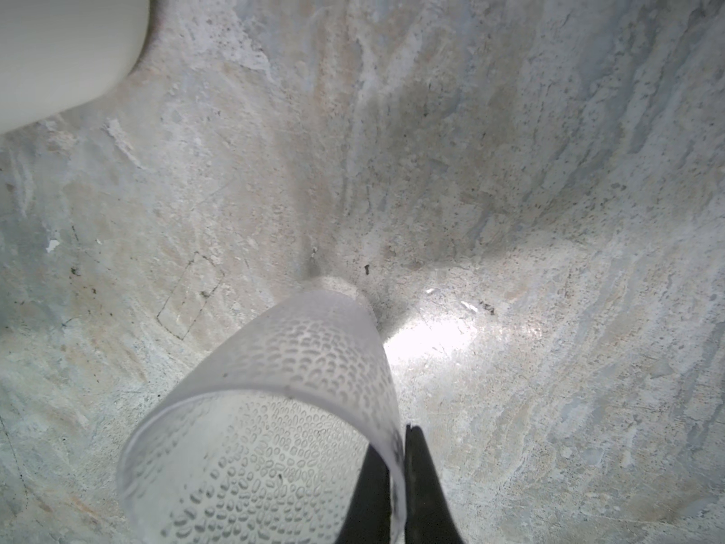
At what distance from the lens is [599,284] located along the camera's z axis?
0.402ft

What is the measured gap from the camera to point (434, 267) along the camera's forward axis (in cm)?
13.9

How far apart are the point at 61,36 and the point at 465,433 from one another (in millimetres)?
221

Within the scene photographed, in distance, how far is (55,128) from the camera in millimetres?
165

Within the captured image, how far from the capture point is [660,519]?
151 millimetres

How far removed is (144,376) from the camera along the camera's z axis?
0.21 metres

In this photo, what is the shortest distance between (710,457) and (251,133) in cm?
26.4

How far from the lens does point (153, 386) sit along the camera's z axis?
0.21 metres

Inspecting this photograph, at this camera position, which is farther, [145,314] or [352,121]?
[145,314]

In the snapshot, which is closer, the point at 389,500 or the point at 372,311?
the point at 389,500

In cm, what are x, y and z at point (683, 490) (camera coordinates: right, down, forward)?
(16.8, 10.8, 14.3)

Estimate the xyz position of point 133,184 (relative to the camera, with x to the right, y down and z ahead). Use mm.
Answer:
(-112, -41, 164)

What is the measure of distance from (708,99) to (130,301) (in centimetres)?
28.0

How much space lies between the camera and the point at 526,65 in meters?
0.11

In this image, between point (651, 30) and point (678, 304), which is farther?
point (678, 304)

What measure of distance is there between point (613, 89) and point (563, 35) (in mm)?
26

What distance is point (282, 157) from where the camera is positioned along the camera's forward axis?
14.1 centimetres
